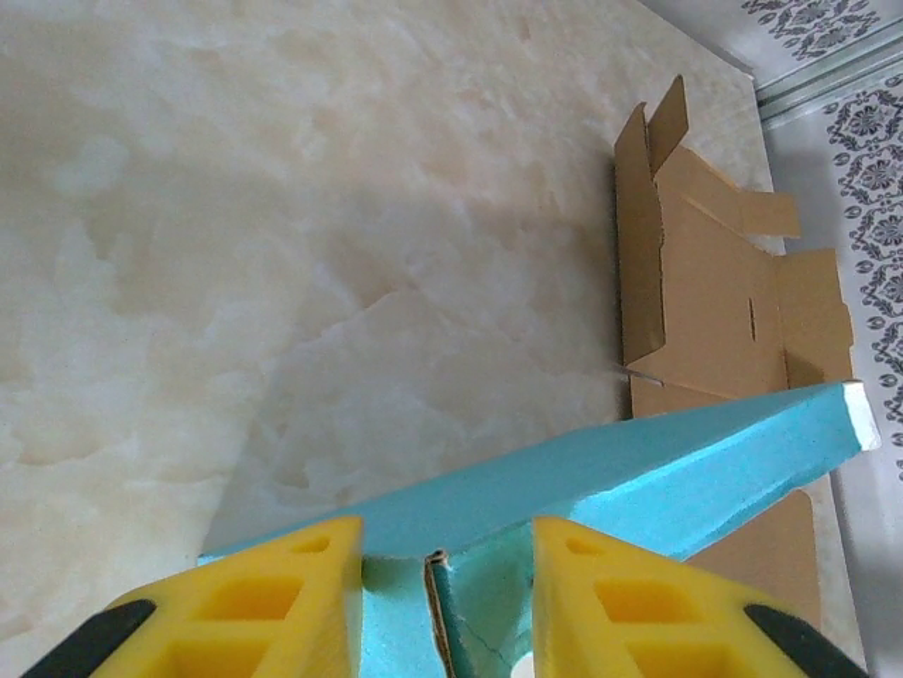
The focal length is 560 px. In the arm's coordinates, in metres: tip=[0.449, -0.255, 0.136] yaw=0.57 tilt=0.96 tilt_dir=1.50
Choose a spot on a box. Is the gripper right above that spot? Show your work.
Box: pixel (725, 321)
Spot straight below the gripper: (446, 546)
Error right in the image ≈ 0.378 m
Error up in the image ≈ 0.143 m
Image right, in the arm's axes = (cos(yaw), sin(yaw)) = (cos(0.57), sin(0.57)) = (0.842, 0.540)
Image up, in the arm's axes = (-sin(yaw), cos(yaw)) = (-0.540, 0.842)
Move = error right · image right + error up · image up = 0.378 · (0.842, 0.540) + 0.143 · (-0.540, 0.842) = (0.241, 0.325) m
Target = tip + move = (0.449, -0.255) + (0.241, 0.325) = (0.690, 0.070) m
Length of the move = √(0.241² + 0.325²) = 0.405 m
Lined up (within 0.02 m)? 0.405 ≥ 0.02, so no
